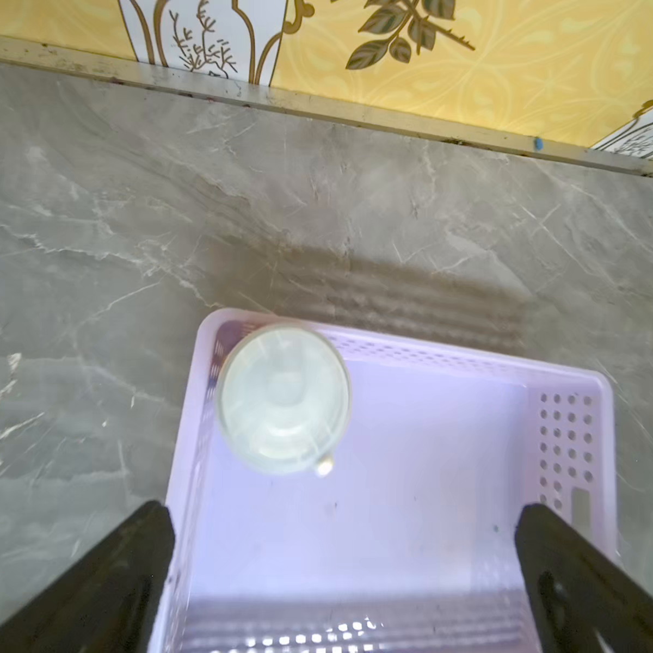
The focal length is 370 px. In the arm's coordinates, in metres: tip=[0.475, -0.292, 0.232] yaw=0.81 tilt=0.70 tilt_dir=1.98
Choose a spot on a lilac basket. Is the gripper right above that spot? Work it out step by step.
Lilac basket: at (366, 559)
Where the gripper would land: (286, 461)
Error right in the image ≈ 0.096 m
Error up in the image ≈ -0.108 m
Image right, in the arm's axes = (cos(yaw), sin(yaw)) = (cos(0.81), sin(0.81)) = (0.689, 0.724)
Image up, in the arm's axes = (-sin(yaw), cos(yaw)) = (-0.724, 0.689)
Move = error right · image right + error up · image up = 0.096 · (0.689, 0.724) + (-0.108) · (-0.724, 0.689) = (0.144, -0.005) m
Goal = tip + move = (0.475, -0.292) + (0.144, -0.005) = (0.619, -0.297) m
Length of the move = √(0.144² + (-0.005)²) = 0.144 m
Lined up (within 0.02 m)? 0.144 ≥ 0.02, so no
